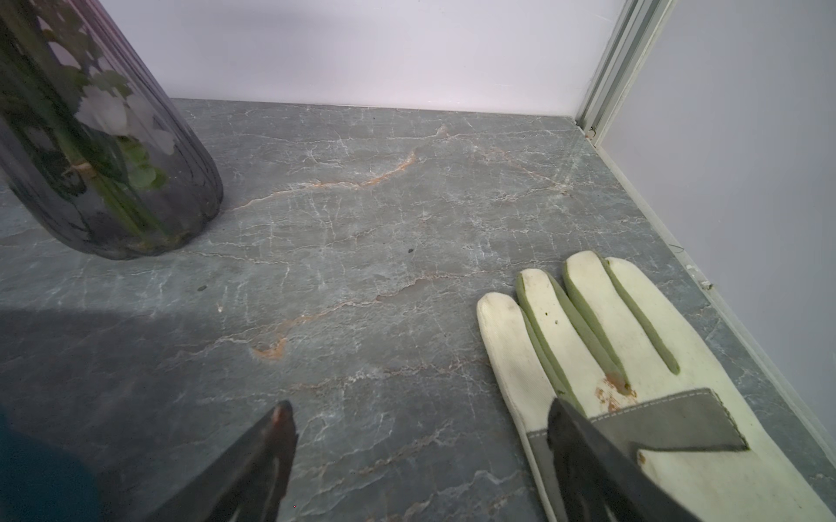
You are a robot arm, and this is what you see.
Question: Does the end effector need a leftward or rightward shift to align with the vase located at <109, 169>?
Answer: left

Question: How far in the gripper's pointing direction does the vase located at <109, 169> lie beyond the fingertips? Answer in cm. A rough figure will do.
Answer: 11 centimetres

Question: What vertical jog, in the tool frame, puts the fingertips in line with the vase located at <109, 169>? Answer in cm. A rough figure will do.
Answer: up 5 centimetres

